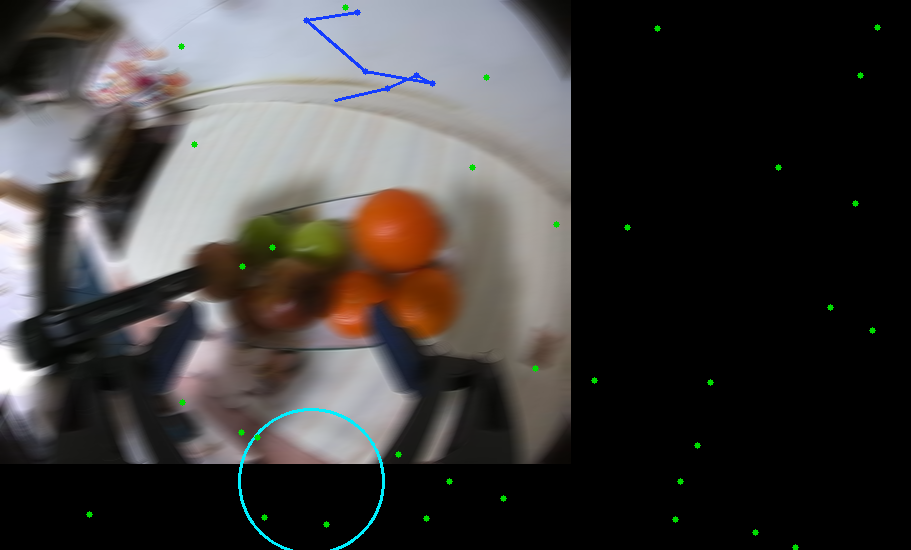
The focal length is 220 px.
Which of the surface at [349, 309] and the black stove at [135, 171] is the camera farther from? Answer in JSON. {"answer": "black stove at [135, 171]"}
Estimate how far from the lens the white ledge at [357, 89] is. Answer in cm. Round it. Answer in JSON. {"answer_cm": 26}
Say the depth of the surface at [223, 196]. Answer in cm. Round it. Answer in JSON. {"answer_cm": 35}
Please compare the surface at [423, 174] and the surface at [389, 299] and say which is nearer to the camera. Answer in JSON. {"answer": "surface at [389, 299]"}
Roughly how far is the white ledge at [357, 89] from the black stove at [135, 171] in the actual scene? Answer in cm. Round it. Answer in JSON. {"answer_cm": 54}
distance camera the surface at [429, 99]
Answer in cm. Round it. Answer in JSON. {"answer_cm": 20}
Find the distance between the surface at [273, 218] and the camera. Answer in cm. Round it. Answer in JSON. {"answer_cm": 24}
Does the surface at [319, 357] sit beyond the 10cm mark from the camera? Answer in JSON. {"answer": true}
